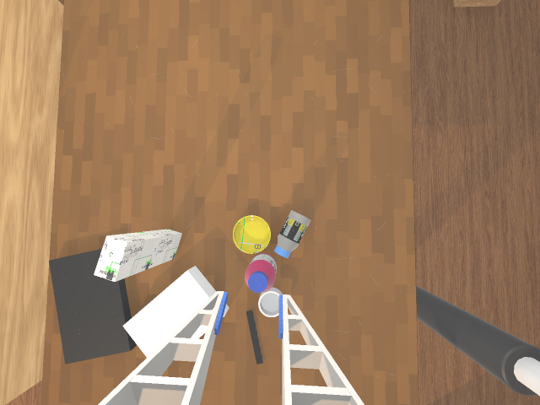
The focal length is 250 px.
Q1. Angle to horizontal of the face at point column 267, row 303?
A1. about 1°

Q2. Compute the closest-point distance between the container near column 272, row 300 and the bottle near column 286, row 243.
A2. about 6.8cm

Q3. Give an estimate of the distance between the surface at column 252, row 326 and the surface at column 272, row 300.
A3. about 6.4cm

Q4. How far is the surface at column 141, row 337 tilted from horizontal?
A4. about 0°

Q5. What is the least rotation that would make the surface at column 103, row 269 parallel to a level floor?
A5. about 0°

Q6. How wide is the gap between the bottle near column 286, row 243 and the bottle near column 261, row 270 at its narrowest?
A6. about 1.4cm

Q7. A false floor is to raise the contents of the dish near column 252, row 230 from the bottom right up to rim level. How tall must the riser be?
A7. about 1.4cm

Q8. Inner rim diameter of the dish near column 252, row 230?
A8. about 7.2cm

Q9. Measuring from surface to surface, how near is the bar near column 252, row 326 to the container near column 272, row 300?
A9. about 2.0cm

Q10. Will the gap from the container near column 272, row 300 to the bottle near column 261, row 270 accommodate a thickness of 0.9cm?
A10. yes

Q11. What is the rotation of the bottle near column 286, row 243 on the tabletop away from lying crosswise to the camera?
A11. about 63°

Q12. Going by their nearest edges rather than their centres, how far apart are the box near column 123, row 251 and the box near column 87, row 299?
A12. about 8.4cm

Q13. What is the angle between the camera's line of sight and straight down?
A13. about 4°

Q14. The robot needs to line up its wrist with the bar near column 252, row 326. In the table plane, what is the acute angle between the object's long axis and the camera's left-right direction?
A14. about 78°

